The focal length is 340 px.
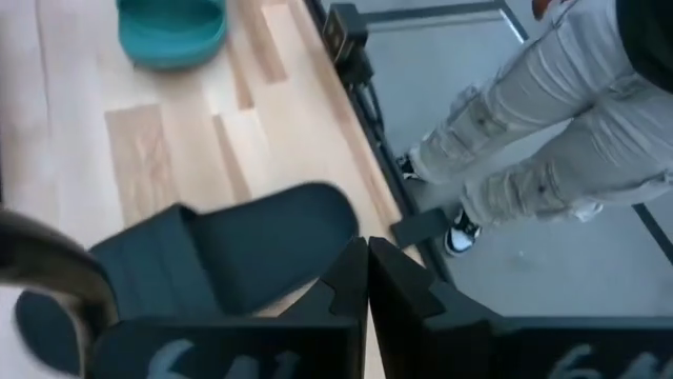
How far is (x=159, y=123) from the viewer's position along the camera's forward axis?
0.32 metres

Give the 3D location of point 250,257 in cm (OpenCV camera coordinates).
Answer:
(-6.8, 5.0, 26.2)

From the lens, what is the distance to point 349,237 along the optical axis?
28.4 centimetres

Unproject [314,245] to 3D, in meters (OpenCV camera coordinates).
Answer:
(-0.019, 0.043, 0.277)

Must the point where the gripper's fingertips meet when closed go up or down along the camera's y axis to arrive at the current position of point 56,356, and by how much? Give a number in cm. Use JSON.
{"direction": "down", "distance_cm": 9.0}

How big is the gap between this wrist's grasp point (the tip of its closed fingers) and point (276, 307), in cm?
18.3

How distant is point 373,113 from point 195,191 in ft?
0.64

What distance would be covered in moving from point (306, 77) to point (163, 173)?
0.18 metres

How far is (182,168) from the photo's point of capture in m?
0.31

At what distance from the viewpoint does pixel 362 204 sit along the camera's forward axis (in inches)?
13.03

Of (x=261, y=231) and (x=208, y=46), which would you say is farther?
(x=208, y=46)

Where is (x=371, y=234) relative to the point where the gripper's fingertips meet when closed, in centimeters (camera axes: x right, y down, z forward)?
(2.1, 2.0, 21.2)

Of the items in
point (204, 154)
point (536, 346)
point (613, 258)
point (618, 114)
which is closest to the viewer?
point (536, 346)

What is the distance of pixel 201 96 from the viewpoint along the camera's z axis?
341mm

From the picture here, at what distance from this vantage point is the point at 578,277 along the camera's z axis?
1.28m

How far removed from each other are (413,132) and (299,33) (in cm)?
105.4

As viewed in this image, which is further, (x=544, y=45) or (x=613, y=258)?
(x=613, y=258)

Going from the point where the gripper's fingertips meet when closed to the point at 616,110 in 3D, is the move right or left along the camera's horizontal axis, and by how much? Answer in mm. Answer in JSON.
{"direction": "right", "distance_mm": 528}

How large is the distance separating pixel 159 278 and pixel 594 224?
1660 millimetres

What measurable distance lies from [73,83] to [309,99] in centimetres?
22.5

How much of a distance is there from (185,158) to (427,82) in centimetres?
139.5

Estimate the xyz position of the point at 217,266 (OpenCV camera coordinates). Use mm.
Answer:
(-90, 55, 252)

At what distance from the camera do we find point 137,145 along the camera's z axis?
308 millimetres

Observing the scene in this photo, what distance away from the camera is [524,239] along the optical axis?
1295 mm

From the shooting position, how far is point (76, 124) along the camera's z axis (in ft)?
1.00

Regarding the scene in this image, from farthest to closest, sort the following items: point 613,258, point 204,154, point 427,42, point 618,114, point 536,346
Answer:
1. point 427,42
2. point 613,258
3. point 618,114
4. point 204,154
5. point 536,346
